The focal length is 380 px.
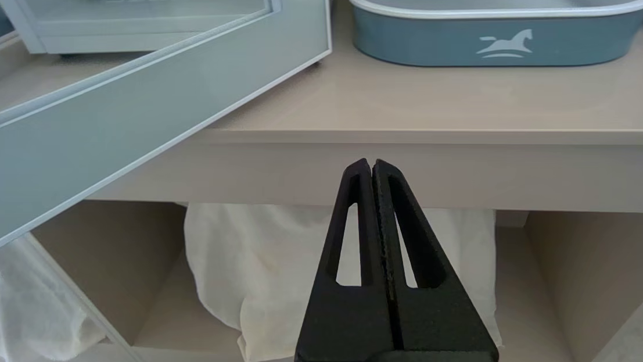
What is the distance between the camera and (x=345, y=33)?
51.5 centimetres

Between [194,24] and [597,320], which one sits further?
[597,320]

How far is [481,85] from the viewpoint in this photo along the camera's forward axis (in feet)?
1.26

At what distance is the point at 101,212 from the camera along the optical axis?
657mm

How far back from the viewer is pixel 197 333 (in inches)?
28.82

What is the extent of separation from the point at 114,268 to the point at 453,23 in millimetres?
666

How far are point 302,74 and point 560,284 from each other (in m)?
0.61

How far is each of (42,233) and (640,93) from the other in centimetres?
73.8

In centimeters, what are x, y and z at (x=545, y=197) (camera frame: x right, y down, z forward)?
(22.6, 1.7, 36.9)

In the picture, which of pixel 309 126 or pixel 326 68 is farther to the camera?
pixel 326 68

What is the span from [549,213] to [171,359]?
80.3 cm

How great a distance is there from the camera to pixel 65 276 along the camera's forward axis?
0.58 meters

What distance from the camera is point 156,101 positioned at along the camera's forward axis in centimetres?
27.8

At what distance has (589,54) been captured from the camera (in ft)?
1.29

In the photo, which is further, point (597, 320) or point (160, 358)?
point (160, 358)

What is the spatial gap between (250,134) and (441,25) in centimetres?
22.9

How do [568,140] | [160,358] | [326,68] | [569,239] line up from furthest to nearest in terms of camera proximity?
1. [160,358]
2. [569,239]
3. [326,68]
4. [568,140]

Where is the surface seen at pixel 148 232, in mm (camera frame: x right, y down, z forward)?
(-350, 105, 785)

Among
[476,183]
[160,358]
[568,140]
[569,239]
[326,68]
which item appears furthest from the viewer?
[160,358]

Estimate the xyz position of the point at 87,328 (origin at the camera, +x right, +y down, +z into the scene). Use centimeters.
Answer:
(-44.6, 28.1, 73.3)

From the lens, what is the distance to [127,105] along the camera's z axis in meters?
0.26

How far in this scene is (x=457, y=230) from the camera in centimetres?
54.0

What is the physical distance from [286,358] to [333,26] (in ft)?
1.85
